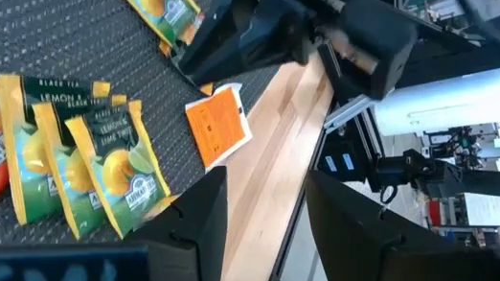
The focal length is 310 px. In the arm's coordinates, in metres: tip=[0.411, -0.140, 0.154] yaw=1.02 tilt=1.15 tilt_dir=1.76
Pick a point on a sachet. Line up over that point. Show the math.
Sachet: pixel (216, 127)
Where the gripper would land: (71, 198)
Error right in the picture ≈ 0.124 m
Error up in the picture ≈ 0.076 m
Picture right, in the arm's axes = (cos(yaw), sin(yaw)) = (cos(1.02), sin(1.02)) = (0.523, 0.852)
Picture up, in the arm's axes = (-sin(yaw), cos(yaw)) = (-0.852, 0.523)
Move = error right × picture right + error up × picture up = 0.124 × (0.523, 0.852) + 0.076 × (-0.852, 0.523) = (0.000, 0.145) m
Target = tip + move = (0.411, -0.140) + (0.000, 0.145) = (0.411, 0.005) m
Distance to move = √(0.000² + 0.145²) = 0.145 m
Already lined up (within 0.02 m)? 0.145 ≥ 0.02, so no
